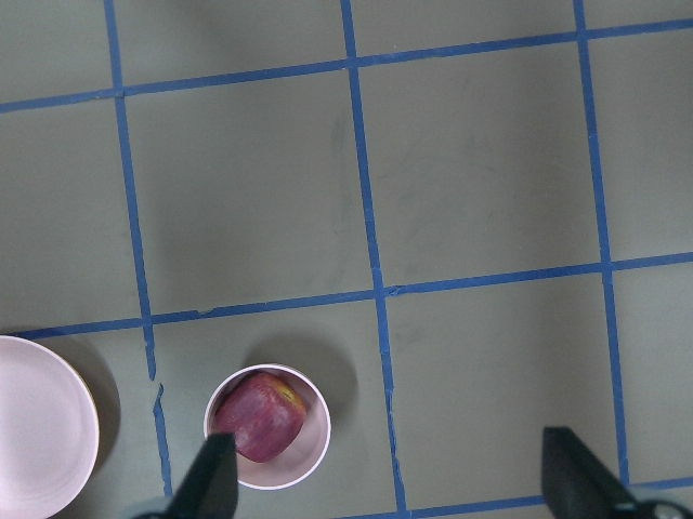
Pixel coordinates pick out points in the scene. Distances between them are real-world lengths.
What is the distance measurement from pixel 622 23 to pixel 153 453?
2.164ft

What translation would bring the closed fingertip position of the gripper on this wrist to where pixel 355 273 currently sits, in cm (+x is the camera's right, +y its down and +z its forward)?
(-0.4, -4.6, 36.2)

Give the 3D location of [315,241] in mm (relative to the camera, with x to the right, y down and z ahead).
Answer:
(-33, -20, 521)

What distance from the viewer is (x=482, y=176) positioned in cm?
51.6

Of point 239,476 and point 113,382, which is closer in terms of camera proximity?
point 239,476

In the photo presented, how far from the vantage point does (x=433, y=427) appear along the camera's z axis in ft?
1.73

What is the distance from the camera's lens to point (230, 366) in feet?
1.74

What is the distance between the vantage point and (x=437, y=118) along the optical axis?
0.51 metres

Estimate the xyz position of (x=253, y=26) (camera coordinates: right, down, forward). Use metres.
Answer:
(-0.095, -0.239, 0.511)

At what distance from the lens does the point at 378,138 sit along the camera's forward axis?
51.5 cm

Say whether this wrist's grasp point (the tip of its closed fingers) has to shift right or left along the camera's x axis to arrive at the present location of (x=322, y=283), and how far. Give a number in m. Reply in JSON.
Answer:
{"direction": "left", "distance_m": 0.039}

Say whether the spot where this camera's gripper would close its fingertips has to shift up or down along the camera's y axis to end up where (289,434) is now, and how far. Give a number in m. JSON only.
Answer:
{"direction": "down", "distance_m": 0.109}

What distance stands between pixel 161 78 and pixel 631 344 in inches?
21.95

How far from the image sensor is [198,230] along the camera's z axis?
1.710ft

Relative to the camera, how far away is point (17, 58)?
1.685 ft

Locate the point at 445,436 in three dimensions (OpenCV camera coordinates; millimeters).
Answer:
(103, 184, 529)

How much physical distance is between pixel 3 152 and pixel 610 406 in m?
0.68

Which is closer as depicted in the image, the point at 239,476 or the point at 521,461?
the point at 239,476

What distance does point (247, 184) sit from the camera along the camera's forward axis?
1.700ft

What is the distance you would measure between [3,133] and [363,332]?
426 millimetres

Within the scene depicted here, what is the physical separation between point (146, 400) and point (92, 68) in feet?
1.15

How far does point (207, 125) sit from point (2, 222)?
238 millimetres

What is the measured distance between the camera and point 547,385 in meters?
0.52

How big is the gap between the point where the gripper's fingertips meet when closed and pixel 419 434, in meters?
0.40
